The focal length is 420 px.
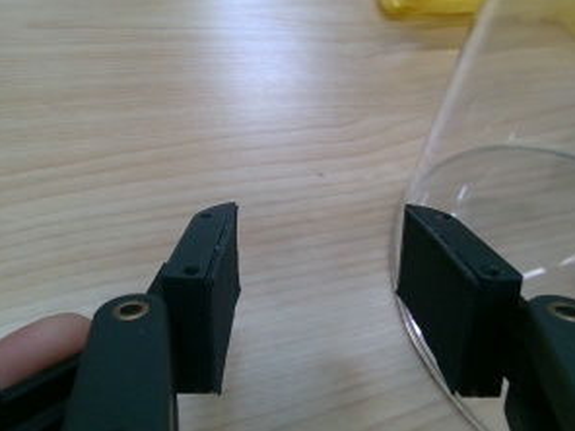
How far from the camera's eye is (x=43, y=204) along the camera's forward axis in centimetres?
15.0

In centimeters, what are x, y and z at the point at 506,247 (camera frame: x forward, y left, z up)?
(15.9, -8.2, -1.2)

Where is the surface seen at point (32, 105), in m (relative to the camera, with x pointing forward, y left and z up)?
(0.179, 0.110, 0.047)

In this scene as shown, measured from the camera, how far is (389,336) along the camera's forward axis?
134mm

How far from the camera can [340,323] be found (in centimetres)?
13.5

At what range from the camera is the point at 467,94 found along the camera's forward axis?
21.6 cm

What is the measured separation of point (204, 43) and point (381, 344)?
6.78 inches

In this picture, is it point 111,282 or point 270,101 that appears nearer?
point 111,282

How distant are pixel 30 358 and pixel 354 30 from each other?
0.762 feet

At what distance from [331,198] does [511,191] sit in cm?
7.9

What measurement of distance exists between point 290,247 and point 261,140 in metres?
0.054

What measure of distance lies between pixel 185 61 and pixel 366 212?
12.0 cm

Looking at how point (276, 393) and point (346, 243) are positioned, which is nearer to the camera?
point (276, 393)

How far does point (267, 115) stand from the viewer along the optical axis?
0.190 meters

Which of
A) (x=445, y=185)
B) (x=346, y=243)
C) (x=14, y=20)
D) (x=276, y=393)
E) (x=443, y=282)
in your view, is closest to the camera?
(x=443, y=282)

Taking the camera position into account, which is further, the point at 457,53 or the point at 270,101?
the point at 457,53

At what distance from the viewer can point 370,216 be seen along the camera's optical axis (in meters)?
0.162

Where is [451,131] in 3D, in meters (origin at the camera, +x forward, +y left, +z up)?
(0.197, -0.077, 0.040)

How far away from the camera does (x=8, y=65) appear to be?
19.3 centimetres

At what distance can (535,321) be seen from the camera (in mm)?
65

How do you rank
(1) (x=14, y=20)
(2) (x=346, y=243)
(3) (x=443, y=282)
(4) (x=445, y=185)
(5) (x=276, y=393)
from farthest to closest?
(1) (x=14, y=20)
(4) (x=445, y=185)
(2) (x=346, y=243)
(5) (x=276, y=393)
(3) (x=443, y=282)

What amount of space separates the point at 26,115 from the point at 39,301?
0.293 ft

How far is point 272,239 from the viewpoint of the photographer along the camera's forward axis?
0.495 feet
